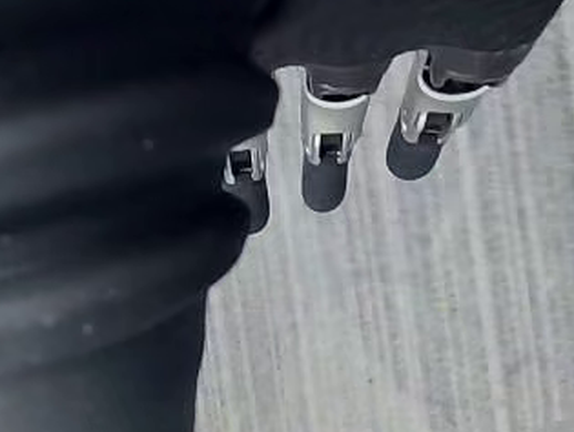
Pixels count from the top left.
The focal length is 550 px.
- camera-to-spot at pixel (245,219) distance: 7.0 cm
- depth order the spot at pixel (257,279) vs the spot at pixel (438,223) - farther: The spot at pixel (257,279)
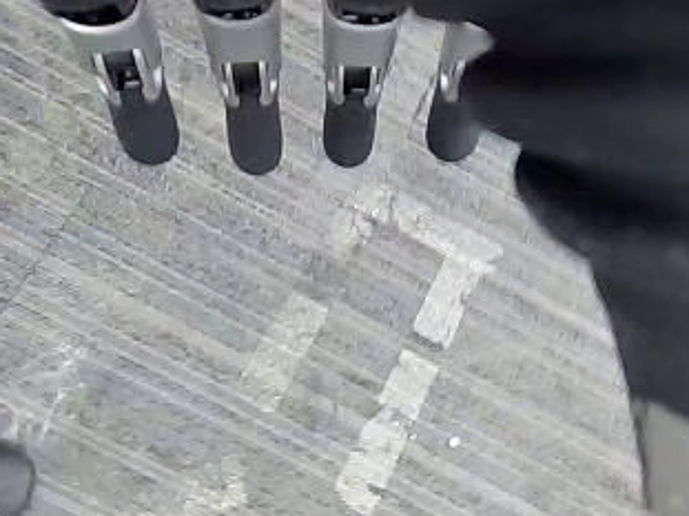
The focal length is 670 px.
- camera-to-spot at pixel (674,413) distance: 8.0 cm
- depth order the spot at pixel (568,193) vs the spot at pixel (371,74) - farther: The spot at pixel (371,74)
